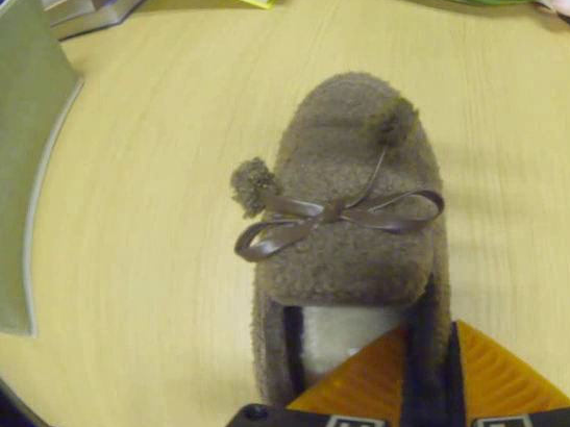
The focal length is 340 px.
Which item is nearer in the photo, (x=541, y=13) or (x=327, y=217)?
(x=327, y=217)

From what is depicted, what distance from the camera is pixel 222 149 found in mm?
222

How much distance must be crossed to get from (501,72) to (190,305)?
0.318m

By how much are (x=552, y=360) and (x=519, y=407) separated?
0.116 metres

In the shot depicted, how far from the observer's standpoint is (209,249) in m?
0.191

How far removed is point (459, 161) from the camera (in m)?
0.195

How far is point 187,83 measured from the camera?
0.850 ft

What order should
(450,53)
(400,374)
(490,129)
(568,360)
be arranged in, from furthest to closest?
(450,53) > (490,129) > (568,360) > (400,374)

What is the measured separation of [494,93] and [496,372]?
0.806ft

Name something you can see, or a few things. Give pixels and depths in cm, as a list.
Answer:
- brown fuzzy shoe [349, 220]: 11.4 cm
- wooden table [563, 230]: 16.4 cm

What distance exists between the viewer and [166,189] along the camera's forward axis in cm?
21.3

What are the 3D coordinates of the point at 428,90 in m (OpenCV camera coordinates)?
(0.104, -0.110, 0.225)

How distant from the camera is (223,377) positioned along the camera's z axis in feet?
0.520

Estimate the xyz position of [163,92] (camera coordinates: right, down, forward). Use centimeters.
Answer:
(-11.7, -11.0, 25.9)

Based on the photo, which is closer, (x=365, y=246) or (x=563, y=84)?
(x=365, y=246)

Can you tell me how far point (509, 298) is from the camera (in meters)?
0.153

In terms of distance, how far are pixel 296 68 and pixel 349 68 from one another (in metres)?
0.044

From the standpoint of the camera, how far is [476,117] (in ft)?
0.688
